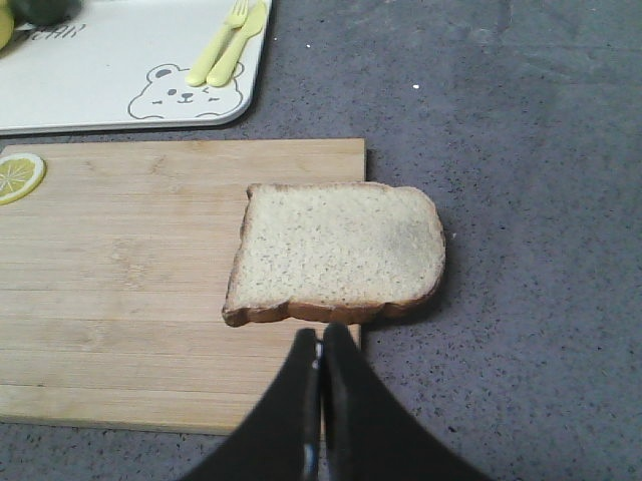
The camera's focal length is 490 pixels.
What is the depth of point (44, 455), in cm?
28.7
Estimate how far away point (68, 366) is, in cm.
30.8
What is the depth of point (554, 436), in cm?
27.0
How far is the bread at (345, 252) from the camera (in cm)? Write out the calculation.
Real size ≈ 13.6 cm
Edges: (235, 255), (444, 251)
Size in pixels = √((444 − 235)² + (255 − 251)²) = 209 px
Distance = focal length × real size ÷ size in pixels = 490 × 13.6 ÷ 209 = 31.9 cm
